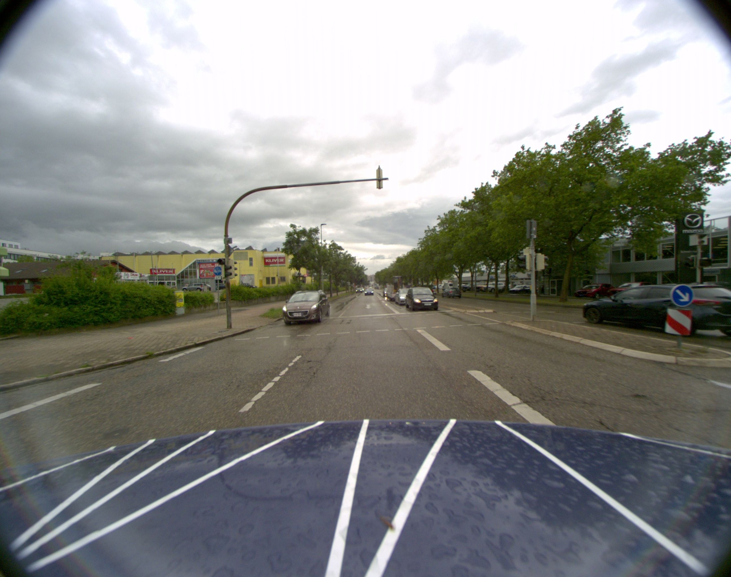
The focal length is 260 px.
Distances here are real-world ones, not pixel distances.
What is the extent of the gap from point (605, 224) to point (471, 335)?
44.7 feet

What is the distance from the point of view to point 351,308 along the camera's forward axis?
21.8 metres

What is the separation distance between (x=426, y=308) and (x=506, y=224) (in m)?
8.53

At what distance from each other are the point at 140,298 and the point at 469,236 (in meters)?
24.2

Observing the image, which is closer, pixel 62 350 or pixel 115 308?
pixel 62 350

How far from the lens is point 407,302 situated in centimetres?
1822

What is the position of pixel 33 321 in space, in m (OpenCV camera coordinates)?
(-11.63, 1.05, 8.96)

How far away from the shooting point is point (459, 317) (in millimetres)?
12955

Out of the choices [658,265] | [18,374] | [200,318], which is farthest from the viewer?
[658,265]

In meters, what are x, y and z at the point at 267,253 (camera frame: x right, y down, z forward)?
(-26.77, -10.05, 69.12)

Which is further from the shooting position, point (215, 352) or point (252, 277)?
point (252, 277)

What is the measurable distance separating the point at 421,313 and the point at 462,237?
1687 cm

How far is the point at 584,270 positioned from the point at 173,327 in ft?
120

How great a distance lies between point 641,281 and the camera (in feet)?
103

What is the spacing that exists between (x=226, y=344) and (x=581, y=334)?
443 inches

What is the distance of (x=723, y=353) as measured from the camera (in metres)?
5.93

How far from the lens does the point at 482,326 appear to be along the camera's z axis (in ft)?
33.2

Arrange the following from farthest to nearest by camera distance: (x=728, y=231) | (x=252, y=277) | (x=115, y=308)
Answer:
1. (x=252, y=277)
2. (x=728, y=231)
3. (x=115, y=308)

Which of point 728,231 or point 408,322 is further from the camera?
point 728,231

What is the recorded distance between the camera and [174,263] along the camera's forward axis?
229ft

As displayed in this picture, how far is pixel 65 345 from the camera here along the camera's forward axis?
8.26 metres

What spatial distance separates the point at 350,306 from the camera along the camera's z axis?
945 inches

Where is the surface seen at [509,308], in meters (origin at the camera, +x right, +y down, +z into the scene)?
(9.98, 1.21, 17.94)
